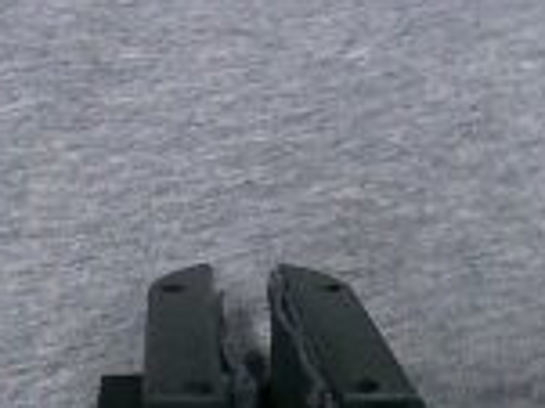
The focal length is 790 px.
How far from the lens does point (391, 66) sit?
13.4cm

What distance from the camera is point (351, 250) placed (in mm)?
102

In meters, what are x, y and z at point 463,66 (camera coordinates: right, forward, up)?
(0.030, 0.135, 0.022)

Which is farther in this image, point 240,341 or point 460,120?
point 460,120

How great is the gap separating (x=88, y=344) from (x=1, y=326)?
1.1 cm

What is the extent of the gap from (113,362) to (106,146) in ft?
0.113

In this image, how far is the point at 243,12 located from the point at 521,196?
57 millimetres

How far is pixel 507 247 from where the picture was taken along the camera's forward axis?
0.104m

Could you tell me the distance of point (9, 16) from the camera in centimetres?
14.4

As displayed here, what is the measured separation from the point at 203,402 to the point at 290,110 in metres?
0.068

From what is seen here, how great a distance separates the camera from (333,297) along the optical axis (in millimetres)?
88

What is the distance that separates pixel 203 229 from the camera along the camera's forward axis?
10.3cm

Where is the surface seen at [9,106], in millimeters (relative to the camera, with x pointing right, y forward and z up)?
(-40, 117, 15)

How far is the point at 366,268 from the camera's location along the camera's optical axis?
0.334ft

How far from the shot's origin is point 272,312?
0.092m

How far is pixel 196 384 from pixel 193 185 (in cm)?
3.9

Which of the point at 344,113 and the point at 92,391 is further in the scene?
the point at 344,113

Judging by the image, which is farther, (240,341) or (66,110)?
(66,110)

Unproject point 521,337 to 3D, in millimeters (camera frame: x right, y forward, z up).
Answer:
(31, 101, -17)

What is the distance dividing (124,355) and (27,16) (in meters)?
0.070

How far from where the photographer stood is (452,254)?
0.103 meters
